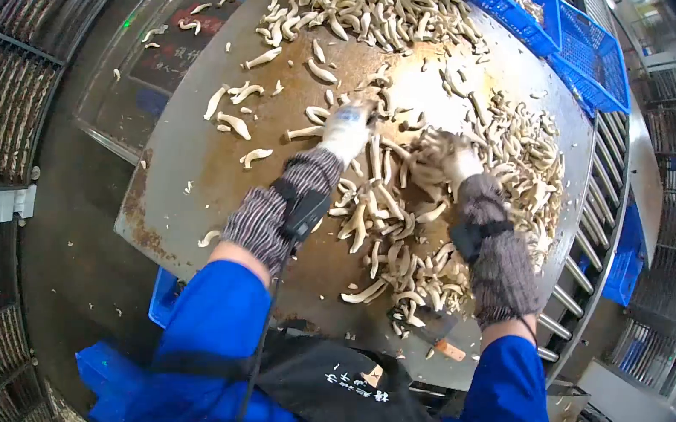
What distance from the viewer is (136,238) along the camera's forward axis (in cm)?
49.5

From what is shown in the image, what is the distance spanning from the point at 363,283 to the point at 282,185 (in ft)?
0.989

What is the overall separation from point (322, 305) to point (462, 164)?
42.6 cm

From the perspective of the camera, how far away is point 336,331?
0.573 metres

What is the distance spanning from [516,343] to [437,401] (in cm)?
58.6

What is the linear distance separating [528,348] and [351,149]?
16.29 inches

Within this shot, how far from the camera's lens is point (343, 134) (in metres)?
0.429

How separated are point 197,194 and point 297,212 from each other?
30.8 centimetres

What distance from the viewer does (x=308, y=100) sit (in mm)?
535

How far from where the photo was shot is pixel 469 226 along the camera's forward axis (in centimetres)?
39.5

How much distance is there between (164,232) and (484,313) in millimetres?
658

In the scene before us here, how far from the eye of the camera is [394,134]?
567mm

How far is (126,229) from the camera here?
487mm

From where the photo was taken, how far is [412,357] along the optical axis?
60.0 cm

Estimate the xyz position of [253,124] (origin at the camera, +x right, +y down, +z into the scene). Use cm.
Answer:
(-18.0, -18.9, 52.3)

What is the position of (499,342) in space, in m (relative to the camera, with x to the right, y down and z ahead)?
(0.215, 0.170, 0.262)

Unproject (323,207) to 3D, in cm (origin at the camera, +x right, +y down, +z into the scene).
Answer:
(-2.0, -0.5, 34.9)

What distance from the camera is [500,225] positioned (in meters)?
0.358
